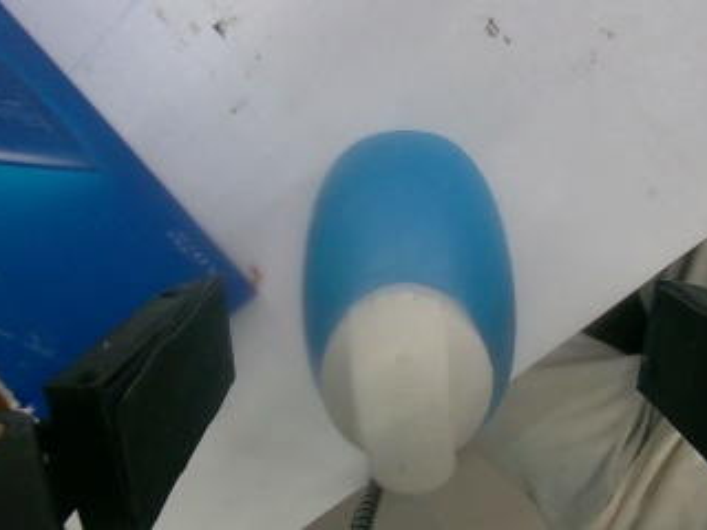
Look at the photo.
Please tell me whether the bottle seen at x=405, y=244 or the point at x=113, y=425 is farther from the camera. The bottle seen at x=405, y=244 is the farther one.
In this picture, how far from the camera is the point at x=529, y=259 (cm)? It's roughly 27 centimetres from the lens.
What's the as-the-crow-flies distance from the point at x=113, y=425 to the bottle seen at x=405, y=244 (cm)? Straight line: 6 centimetres.
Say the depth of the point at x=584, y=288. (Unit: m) It's about 0.27 metres away.
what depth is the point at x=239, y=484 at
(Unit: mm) Roughly 321 millimetres from the viewpoint.
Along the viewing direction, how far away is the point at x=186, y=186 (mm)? The depth is 282 millimetres.
